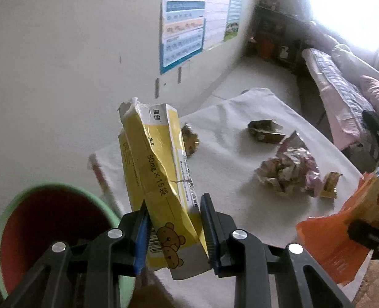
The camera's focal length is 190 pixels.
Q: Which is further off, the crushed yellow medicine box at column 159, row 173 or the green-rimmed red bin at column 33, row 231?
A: the green-rimmed red bin
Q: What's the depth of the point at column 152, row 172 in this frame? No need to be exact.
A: 0.10 m
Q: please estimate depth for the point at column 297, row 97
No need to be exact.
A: 1.51 m
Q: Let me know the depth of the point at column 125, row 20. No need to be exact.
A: 0.38 m
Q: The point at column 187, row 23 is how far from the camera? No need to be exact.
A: 0.65 m
